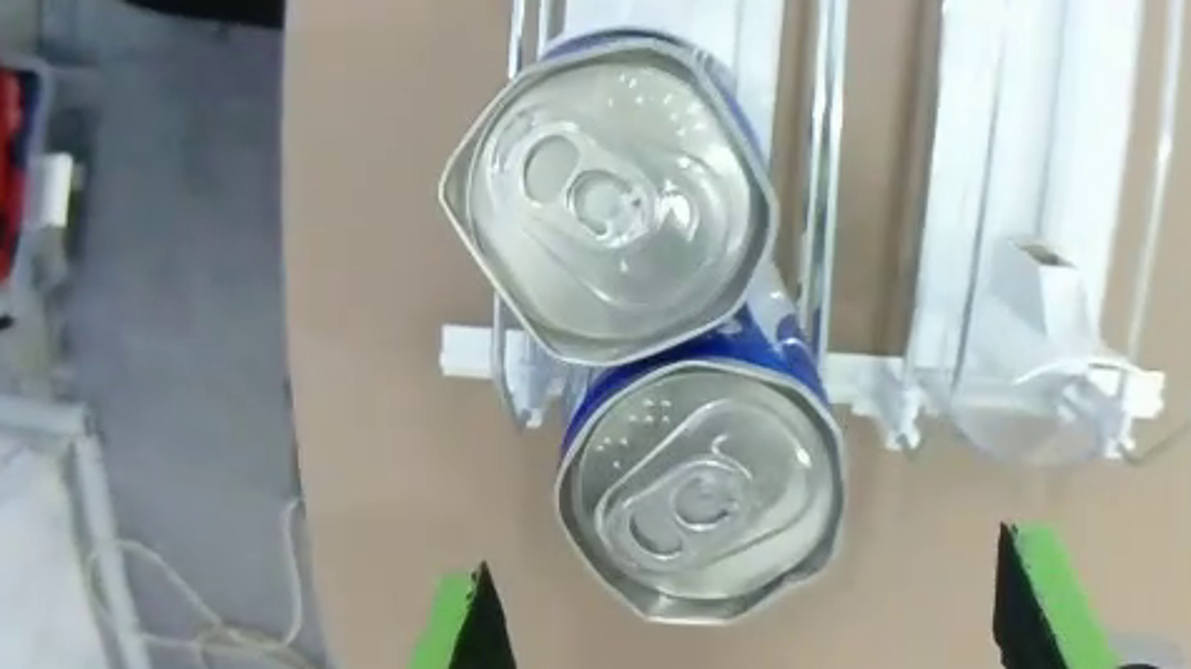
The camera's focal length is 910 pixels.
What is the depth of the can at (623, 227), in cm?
14.3
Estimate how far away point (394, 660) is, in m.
0.327
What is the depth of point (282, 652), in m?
1.343
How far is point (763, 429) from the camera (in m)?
0.152
